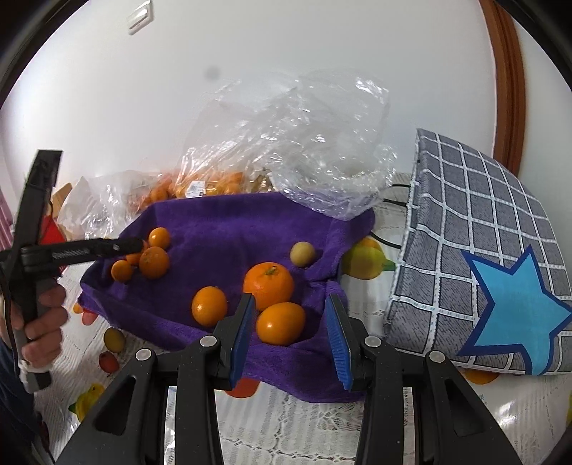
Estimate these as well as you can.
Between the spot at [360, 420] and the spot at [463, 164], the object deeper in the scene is the spot at [463, 164].
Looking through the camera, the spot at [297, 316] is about 15.2 cm away.
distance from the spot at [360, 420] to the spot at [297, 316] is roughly 9.0 cm
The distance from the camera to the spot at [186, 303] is 20.2 cm.
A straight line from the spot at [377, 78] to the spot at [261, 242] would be 36.4 cm long.
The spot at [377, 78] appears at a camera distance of 29.8 cm.
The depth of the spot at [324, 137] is 26.7 cm.
